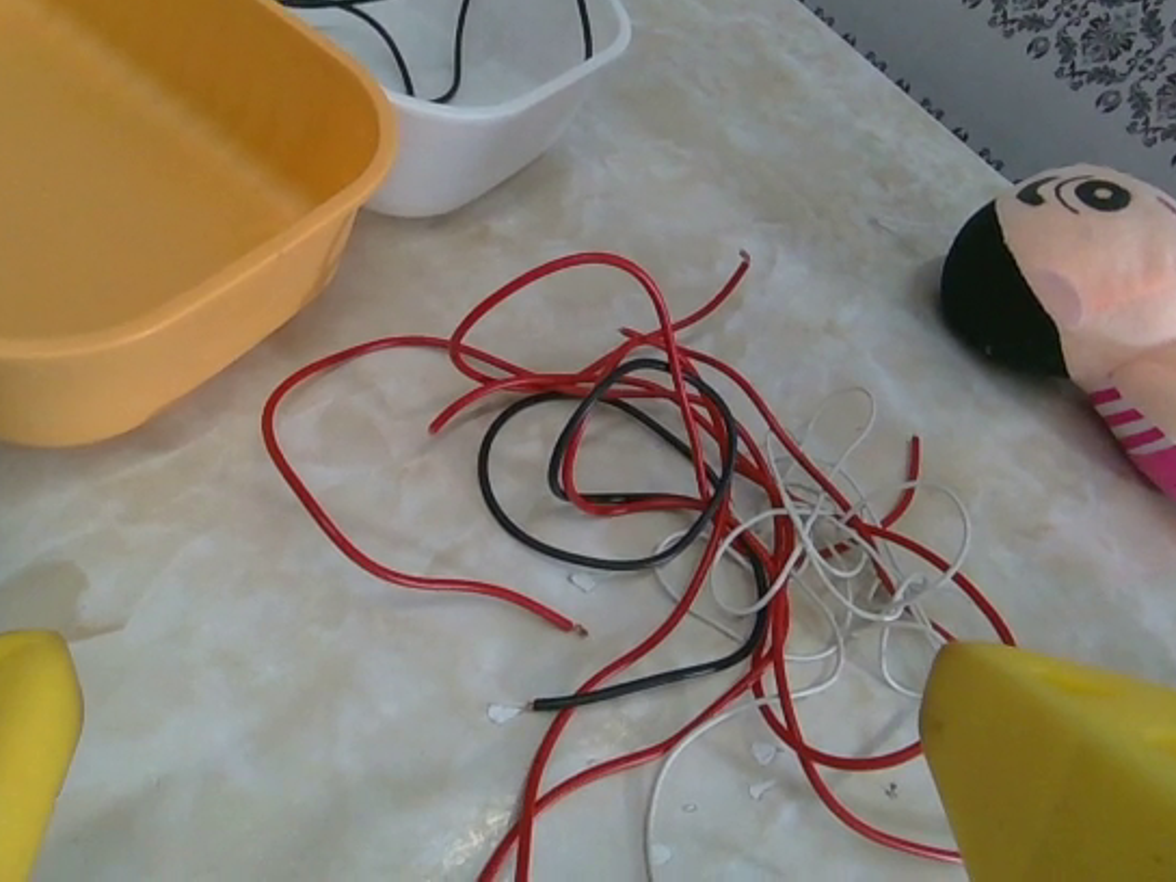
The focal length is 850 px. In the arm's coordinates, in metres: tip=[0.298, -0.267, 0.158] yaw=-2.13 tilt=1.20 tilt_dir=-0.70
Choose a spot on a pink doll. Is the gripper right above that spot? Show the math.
Pink doll: pixel (1090, 312)
Where the gripper would land: below the picture
Error right in the picture ≈ 0.280 m
Error up in the picture ≈ 0.212 m
Picture right, in the arm's axes = (cos(yaw), sin(yaw)) = (cos(-2.13), sin(-2.13)) = (-0.531, -0.848)
Picture up, in the arm's axes = (-sin(yaw), cos(yaw)) = (0.848, -0.531)
Move = error right · picture right + error up · picture up = 0.280 · (-0.531, -0.848) + 0.212 · (0.848, -0.531) = (0.031, -0.350) m
Goal = tip + move = (0.298, -0.267) + (0.031, -0.350) = (0.329, -0.617) m
Distance to move = √(0.031² + (-0.350)²) = 0.351 m
Lined up (within 0.02 m)? 0.351 ≥ 0.02, so no
